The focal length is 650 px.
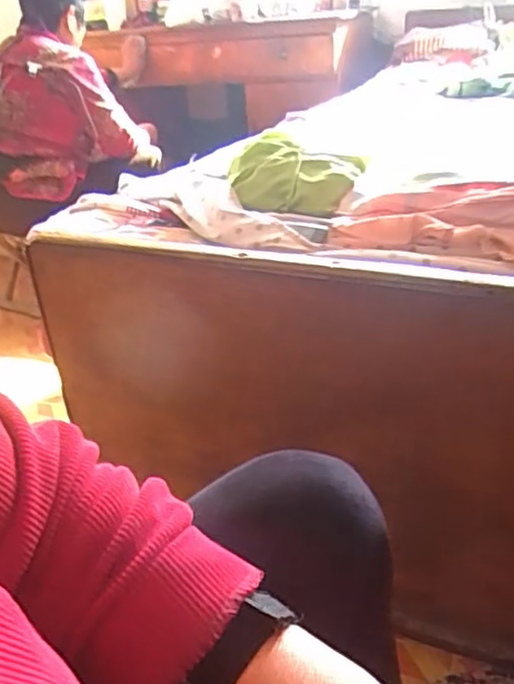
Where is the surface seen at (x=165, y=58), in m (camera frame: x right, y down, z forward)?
(-0.373, -1.160, 2.684)

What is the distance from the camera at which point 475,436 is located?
77.2 cm

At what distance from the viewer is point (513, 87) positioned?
6.271 ft

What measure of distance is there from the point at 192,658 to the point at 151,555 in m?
0.050

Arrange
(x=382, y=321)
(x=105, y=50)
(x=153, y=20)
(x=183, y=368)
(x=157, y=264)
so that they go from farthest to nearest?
(x=153, y=20)
(x=105, y=50)
(x=183, y=368)
(x=157, y=264)
(x=382, y=321)

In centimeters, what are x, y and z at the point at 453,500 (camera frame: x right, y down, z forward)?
(24.9, 20.1, 82.9)

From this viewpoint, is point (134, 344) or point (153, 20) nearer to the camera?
point (134, 344)

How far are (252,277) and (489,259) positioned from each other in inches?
10.36

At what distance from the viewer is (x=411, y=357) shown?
0.749m

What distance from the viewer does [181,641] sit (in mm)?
295

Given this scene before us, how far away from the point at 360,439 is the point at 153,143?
5.429ft

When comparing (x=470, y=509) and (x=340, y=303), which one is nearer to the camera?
(x=340, y=303)

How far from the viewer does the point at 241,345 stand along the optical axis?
2.760 ft

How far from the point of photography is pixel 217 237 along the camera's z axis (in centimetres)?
85.9

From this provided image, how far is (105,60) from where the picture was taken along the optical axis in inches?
94.31

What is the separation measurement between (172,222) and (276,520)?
1.733 ft

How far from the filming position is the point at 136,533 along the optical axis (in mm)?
319

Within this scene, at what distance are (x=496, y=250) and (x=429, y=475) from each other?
0.959 ft

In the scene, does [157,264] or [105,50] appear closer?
[157,264]

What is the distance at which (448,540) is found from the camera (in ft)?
2.817

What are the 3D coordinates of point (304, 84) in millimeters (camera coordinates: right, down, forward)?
(173, -948, 2414)

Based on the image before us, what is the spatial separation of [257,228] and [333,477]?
0.418 m

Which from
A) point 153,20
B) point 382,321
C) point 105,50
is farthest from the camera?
point 153,20
